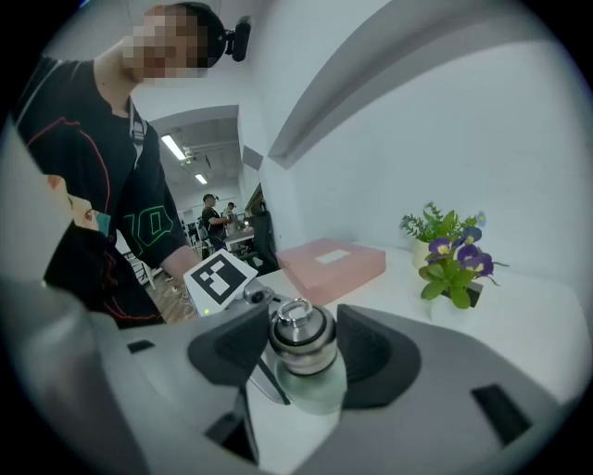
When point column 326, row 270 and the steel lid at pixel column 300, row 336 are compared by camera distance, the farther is point column 326, row 270.
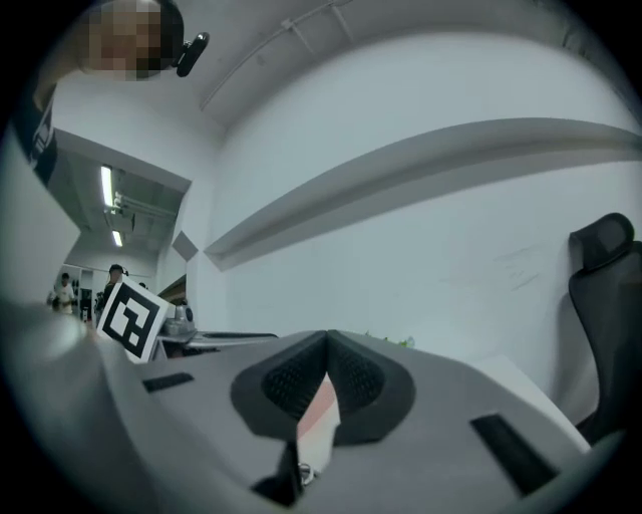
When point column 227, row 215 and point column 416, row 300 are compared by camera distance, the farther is point column 227, row 215.
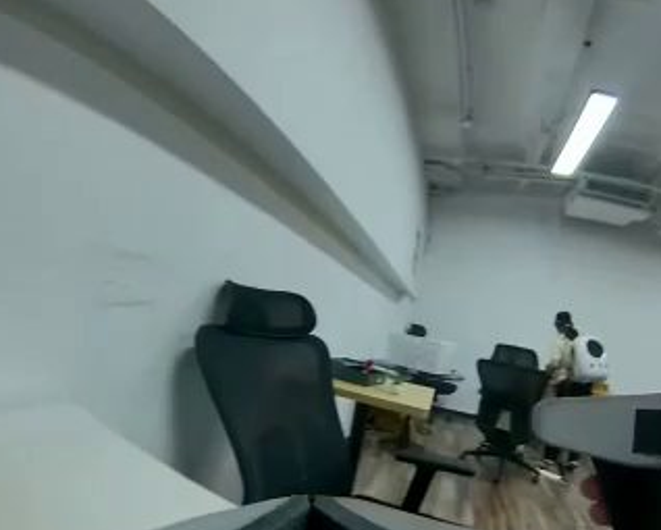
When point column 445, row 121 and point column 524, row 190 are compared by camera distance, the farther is point column 524, row 190.
